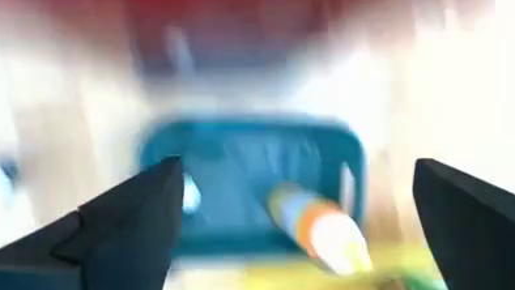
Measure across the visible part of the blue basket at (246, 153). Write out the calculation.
True size ≈ 10.0 cm
Edges: (252, 118), (252, 255)
Size in pixels = 255 − 118 = 137 px
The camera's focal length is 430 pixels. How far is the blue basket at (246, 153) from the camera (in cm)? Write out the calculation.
Depth = focal length × true size ÷ size in pixels = 430 × 10.0 ÷ 137 = 31.4 cm
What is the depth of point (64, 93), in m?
0.303
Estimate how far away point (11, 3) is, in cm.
29.5
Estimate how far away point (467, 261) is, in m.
0.084
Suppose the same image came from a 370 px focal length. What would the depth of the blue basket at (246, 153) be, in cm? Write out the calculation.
Depth = focal length × true size ÷ size in pixels = 370 × 10.0 ÷ 137 = 27.0 cm
